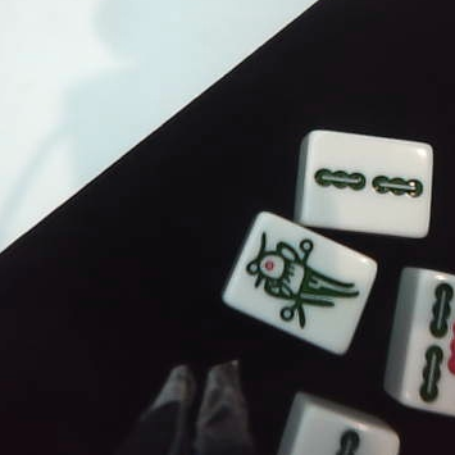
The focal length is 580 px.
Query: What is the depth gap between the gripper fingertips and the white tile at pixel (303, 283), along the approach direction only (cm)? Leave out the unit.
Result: 8.2
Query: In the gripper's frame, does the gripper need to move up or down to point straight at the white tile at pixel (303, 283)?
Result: down
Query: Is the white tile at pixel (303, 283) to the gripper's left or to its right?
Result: right
